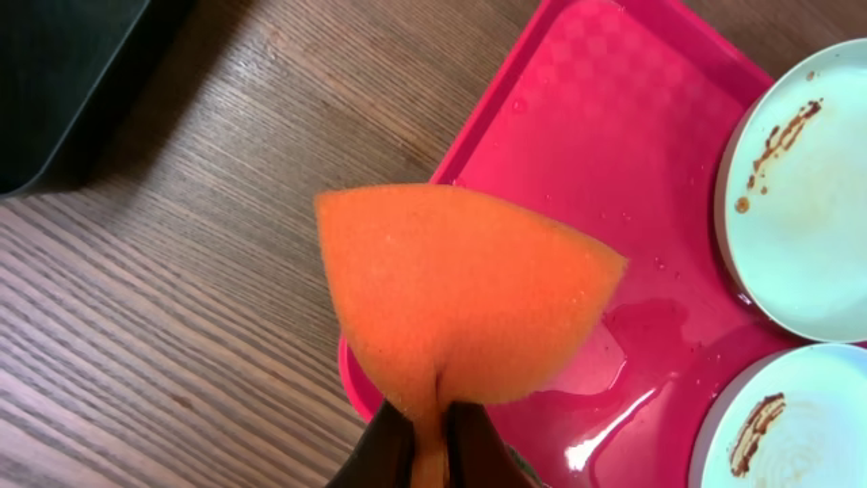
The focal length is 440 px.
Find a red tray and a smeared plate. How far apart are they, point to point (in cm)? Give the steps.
Red tray: at (621, 94), depth: about 27.1 cm
Smeared plate: at (793, 170), depth: about 28.6 cm
Offset in the image plane: about 12.8 cm
Depth offset = 28.6 - 27.1 = 1.5 cm
Straight-line distance = sqrt(offset in the image plane^2 + depth offset^2) = sqrt(12.8^2 + 1.5^2) = 12.9 cm
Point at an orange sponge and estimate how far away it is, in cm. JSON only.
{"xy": [470, 285], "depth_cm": 9.5}
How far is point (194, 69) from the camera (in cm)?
22.5
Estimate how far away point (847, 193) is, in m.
0.30
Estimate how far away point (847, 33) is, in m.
0.31
